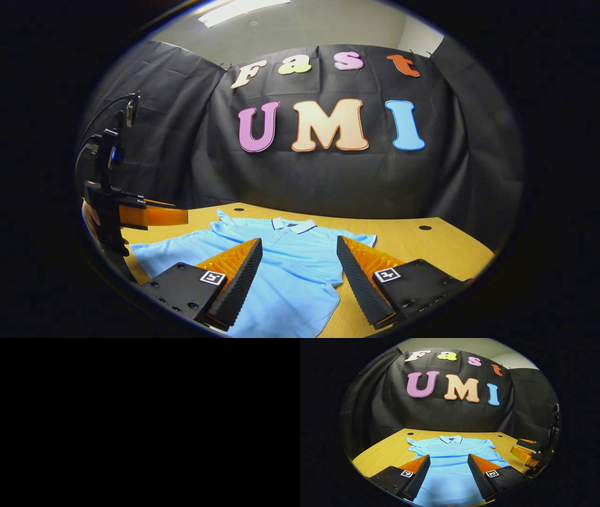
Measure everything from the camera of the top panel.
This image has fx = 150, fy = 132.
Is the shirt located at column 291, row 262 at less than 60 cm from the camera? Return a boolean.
True
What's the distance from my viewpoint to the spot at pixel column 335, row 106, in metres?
0.678
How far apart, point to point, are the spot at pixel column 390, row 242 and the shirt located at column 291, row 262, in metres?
0.311
